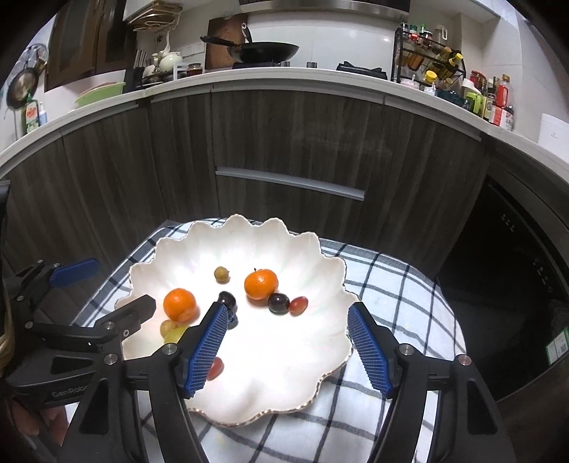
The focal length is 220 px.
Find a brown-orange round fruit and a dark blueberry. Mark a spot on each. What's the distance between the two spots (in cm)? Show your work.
Brown-orange round fruit: at (261, 283), depth ~ 27.1 cm
Dark blueberry: at (279, 302), depth ~ 27.1 cm
Gap in the image plane ~ 3.3 cm
Depth gap = 27.1 - 27.1 = 0.0 cm
Straight-line distance = sqrt(gap in the image plane**2 + depth gap**2) = sqrt(3.3**2 + 0.0**2) = 3.3 cm
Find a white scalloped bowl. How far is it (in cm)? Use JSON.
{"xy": [277, 359], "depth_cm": 23.2}
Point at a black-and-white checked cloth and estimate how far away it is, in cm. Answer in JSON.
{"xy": [338, 428], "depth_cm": 17.0}
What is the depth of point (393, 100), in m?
0.486
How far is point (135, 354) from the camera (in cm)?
16.5
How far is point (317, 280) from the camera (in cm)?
29.5
